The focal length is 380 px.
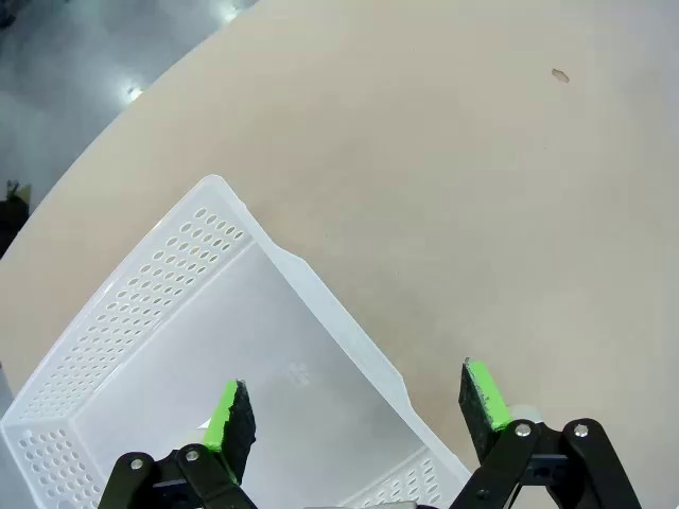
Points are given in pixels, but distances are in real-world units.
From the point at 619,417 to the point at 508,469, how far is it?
0.209 m

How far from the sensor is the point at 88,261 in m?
0.284

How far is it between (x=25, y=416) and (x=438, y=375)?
0.327 meters

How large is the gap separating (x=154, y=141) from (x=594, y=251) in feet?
1.139

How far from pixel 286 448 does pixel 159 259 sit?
149 mm

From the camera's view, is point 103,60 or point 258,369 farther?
point 103,60

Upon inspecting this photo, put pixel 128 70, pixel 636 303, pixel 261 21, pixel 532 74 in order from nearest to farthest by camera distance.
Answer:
pixel 636 303
pixel 532 74
pixel 261 21
pixel 128 70

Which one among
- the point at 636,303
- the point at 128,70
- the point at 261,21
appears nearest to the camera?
the point at 636,303

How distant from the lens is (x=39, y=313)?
0.289m

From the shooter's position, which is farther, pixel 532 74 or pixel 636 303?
pixel 532 74

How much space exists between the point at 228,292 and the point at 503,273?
7.29 inches

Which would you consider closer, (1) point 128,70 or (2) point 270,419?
(2) point 270,419

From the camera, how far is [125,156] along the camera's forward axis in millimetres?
290

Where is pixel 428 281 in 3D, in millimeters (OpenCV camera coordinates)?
(56, 13, 237)

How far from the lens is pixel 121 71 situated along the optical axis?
1435mm

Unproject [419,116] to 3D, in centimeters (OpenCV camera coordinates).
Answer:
(5.7, -10.1, 25.3)

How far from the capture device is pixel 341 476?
230 mm

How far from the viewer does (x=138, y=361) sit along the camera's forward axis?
26.7 centimetres

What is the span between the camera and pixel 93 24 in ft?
5.137

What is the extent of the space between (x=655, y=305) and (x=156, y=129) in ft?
1.356

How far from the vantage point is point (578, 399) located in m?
0.207

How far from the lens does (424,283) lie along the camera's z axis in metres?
0.237

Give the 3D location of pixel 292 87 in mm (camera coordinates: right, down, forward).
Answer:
(-35, -132, 272)
